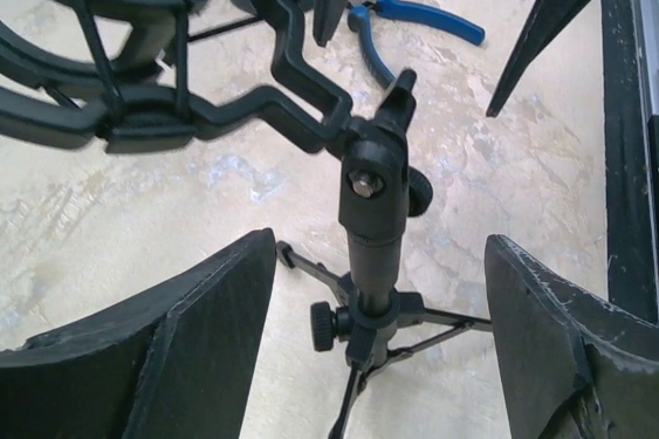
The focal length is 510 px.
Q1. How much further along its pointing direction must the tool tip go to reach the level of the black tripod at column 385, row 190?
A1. 8 mm

